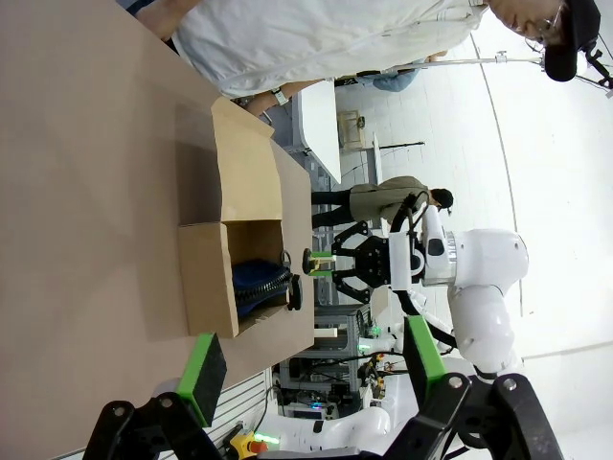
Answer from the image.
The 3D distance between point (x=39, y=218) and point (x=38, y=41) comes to 208 mm.
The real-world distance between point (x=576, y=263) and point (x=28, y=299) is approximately 4941 mm.
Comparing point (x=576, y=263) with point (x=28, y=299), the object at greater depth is point (x=576, y=263).
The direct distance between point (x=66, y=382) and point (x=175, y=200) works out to 325 mm.
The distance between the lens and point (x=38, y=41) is 265 mm.
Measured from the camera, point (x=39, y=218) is 292 mm away.
